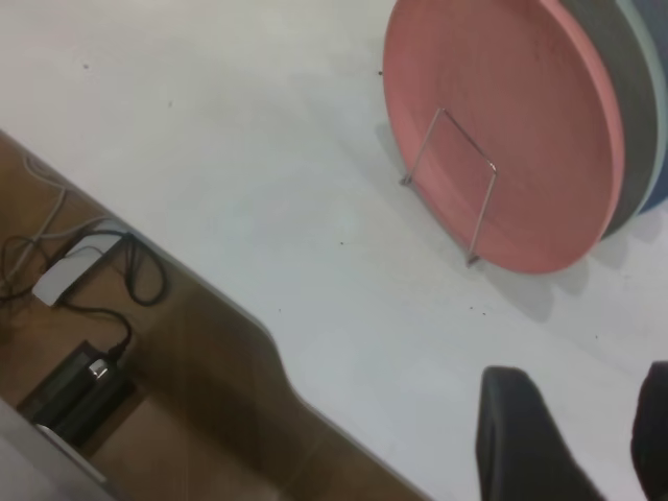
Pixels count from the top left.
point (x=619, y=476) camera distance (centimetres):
40.1
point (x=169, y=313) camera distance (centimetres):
132.6
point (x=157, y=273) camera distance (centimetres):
136.6
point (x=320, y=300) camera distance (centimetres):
45.1
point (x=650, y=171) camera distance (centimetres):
34.5
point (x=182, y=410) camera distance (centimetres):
123.6
